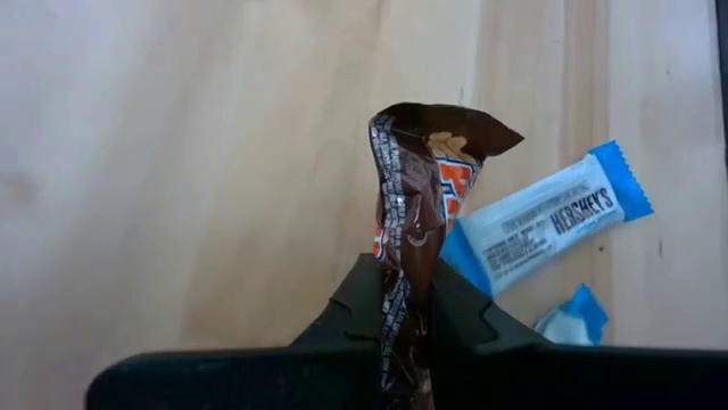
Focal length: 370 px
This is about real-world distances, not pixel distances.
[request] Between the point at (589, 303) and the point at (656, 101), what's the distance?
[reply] 11.7 cm
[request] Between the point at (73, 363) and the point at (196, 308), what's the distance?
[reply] 3.6 cm
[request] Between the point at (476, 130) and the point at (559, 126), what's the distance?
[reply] 8.6 cm
